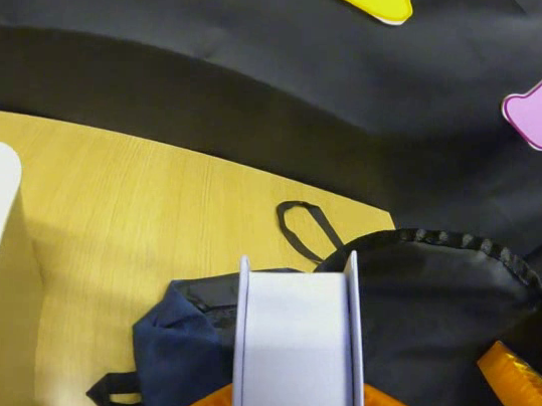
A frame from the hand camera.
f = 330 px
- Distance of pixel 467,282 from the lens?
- 16 centimetres.
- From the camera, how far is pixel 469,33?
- 34 centimetres.
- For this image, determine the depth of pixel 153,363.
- 26 centimetres.
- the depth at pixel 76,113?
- 42 centimetres.
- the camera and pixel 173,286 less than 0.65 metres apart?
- Yes.
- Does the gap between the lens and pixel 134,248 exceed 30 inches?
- No.
